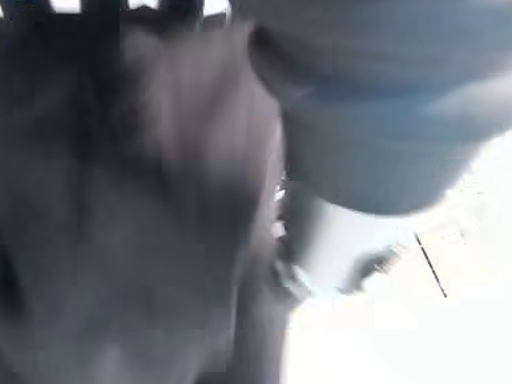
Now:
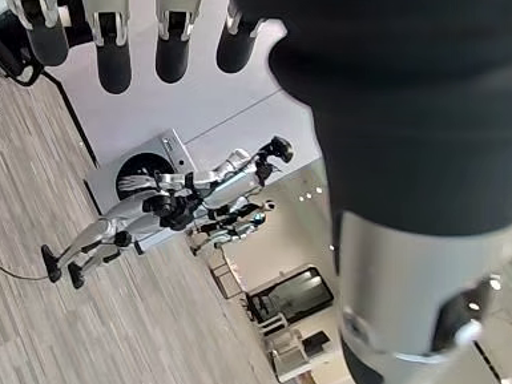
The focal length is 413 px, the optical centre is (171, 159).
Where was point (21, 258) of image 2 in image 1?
out of view
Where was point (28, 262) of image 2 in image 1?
out of view
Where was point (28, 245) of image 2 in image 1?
out of view
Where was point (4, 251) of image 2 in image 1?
out of view
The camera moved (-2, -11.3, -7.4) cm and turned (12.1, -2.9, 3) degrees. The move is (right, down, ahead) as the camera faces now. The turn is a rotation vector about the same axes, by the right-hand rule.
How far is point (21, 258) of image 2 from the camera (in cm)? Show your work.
Same point in image 1: out of view, so can't triangulate
Depth by eye: about 167.2 cm
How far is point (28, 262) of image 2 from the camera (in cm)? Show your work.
Same point in image 1: out of view, so can't triangulate
Depth by eye: about 169.6 cm
